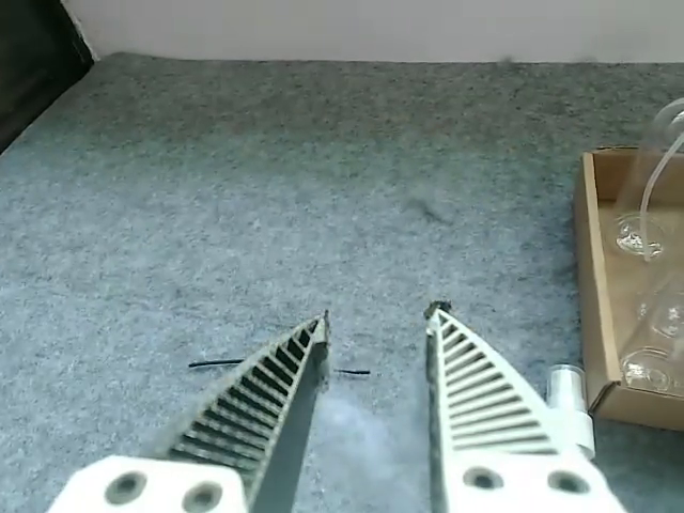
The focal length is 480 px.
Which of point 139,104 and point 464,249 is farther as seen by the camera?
point 139,104

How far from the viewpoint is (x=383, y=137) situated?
1.307ft

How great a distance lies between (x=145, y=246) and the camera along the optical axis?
0.366 metres

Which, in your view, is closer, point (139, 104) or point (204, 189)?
point (204, 189)

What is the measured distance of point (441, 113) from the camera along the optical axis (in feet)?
1.326

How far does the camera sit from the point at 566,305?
0.923 feet

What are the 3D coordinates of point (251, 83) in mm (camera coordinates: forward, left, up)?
(477, 88, 169)

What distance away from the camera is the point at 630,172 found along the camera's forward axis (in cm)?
30.0

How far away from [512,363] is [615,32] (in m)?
0.300

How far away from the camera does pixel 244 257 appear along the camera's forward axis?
344 mm

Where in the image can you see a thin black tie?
(218, 362)

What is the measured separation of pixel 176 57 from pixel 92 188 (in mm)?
199

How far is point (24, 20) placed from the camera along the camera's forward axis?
19.20 inches

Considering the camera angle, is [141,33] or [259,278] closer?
[259,278]

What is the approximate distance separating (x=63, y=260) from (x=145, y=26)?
0.284 meters

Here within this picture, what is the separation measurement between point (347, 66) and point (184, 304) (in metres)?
0.281

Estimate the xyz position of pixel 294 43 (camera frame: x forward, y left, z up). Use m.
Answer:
(0.481, 0.046, 0.211)

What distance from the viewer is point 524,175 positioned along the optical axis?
1.142 feet
